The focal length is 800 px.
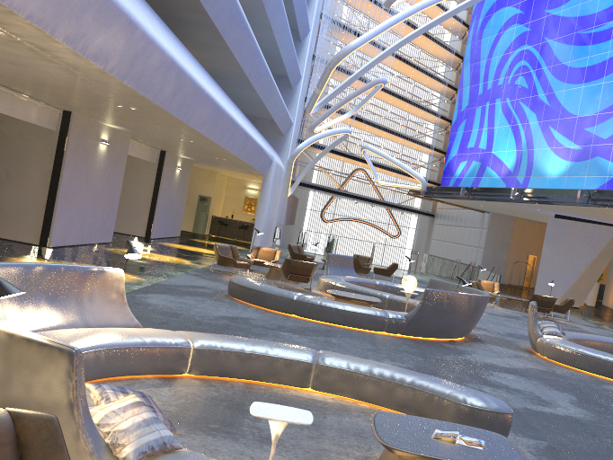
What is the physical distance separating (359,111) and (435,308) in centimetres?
3948

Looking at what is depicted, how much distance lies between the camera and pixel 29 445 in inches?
145

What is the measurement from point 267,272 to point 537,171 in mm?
16390

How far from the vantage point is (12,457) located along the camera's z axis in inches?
143

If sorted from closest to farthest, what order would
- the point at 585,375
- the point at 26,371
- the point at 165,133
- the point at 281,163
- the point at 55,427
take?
the point at 55,427
the point at 26,371
the point at 585,375
the point at 165,133
the point at 281,163

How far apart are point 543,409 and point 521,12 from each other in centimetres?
3292

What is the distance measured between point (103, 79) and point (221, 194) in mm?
33587

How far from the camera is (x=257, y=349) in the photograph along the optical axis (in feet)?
28.4

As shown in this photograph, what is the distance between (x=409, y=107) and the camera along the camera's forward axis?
5976 centimetres

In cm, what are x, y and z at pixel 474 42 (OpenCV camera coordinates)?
(936, -1046, 4417)

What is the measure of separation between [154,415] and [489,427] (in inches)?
168

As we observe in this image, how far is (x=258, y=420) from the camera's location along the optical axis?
23.7ft

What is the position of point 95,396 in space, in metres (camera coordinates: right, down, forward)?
(-1.26, 1.00, 4.82)

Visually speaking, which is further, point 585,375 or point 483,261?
point 483,261

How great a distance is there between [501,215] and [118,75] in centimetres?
4038

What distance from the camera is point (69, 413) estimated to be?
13.9ft

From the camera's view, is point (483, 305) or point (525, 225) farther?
point (525, 225)

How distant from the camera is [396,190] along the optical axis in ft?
193

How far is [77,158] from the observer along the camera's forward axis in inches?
819

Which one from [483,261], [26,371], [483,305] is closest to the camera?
[26,371]

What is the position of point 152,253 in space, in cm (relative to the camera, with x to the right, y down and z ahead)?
(-459, 71, 2390)

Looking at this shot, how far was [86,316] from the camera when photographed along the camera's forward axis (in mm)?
8125

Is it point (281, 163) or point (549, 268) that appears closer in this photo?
point (549, 268)
